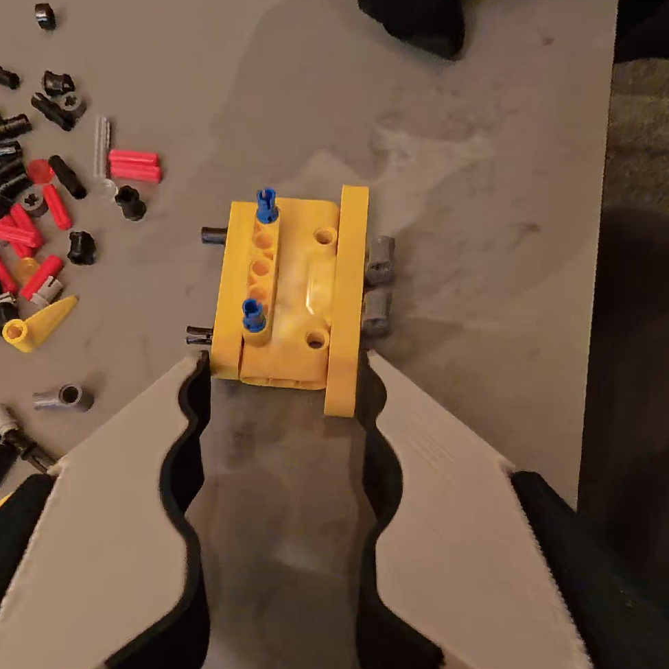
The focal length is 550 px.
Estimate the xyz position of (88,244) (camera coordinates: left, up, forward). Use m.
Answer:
(0.077, 0.027, 0.169)

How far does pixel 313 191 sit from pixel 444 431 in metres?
0.102

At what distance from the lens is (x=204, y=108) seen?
0.633 ft

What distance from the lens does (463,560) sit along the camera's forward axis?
7.6 cm

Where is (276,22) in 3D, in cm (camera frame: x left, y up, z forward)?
(2.2, 10.5, 20.6)

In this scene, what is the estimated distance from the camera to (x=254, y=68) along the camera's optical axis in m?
0.199

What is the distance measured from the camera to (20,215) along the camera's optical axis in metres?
0.173

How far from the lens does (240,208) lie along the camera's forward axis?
167 mm

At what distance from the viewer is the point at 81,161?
7.32 inches

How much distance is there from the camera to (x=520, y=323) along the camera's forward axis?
0.164 metres

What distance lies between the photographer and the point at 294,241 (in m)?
0.166

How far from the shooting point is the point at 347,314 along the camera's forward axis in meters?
0.155

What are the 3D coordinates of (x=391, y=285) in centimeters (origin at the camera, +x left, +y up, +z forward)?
(-1.5, 1.3, 16.9)
